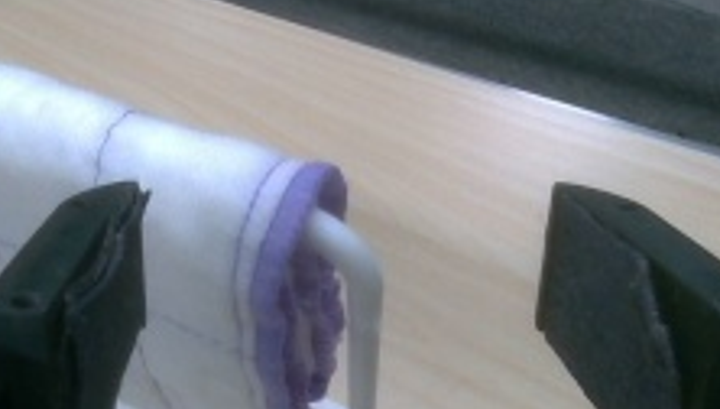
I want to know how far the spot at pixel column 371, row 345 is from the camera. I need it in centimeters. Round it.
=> Somewhere near 16 cm.
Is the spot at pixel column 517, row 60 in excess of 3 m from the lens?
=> no
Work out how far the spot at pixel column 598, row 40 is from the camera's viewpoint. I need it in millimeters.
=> I'd say 1405 mm.
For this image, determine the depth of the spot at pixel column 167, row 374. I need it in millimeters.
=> Close to 199 mm.
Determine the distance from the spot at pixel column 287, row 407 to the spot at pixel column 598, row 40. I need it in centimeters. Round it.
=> It comes to 136 cm.
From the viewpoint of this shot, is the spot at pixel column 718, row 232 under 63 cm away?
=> yes
